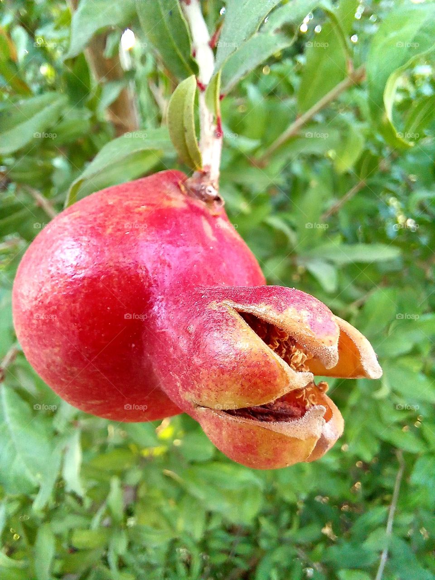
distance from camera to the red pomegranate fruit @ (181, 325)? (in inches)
5.5 in
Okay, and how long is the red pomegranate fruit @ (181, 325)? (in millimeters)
81 mm
